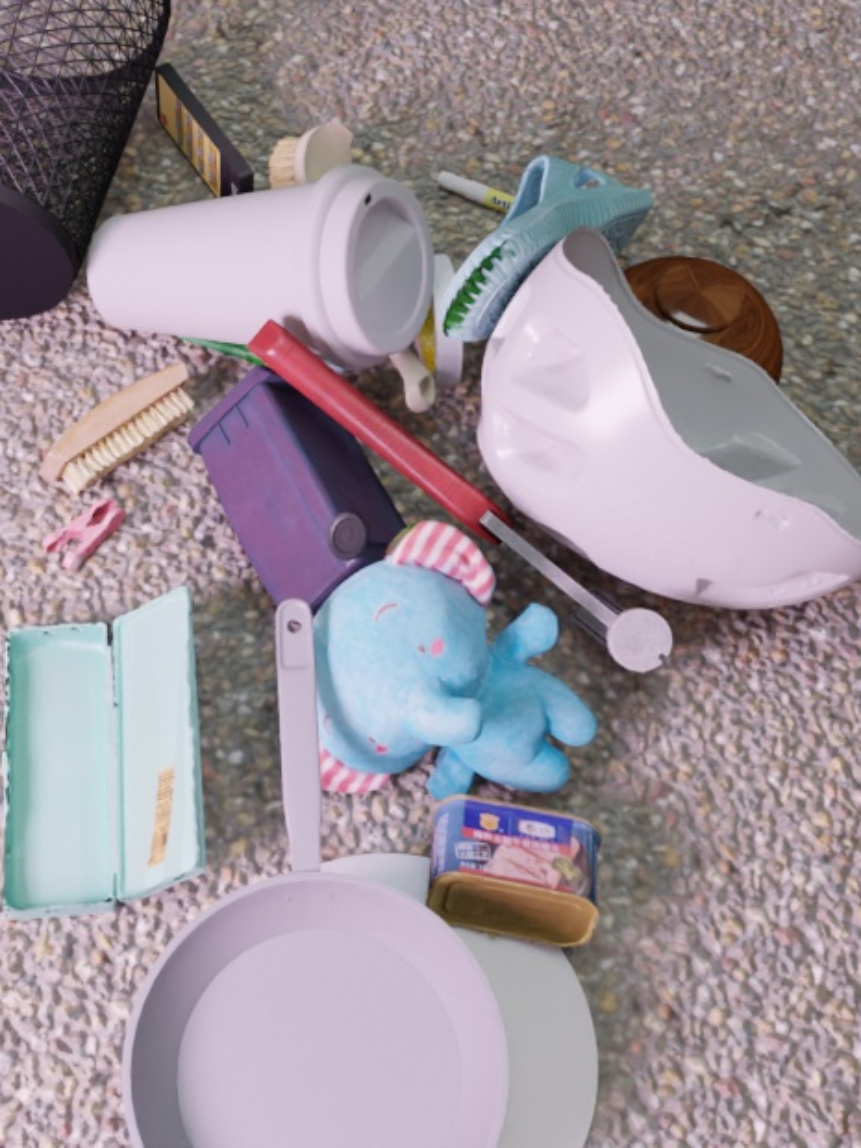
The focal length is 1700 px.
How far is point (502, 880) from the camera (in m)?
0.947
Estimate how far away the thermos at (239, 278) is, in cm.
114.5
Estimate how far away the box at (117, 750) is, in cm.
101.6
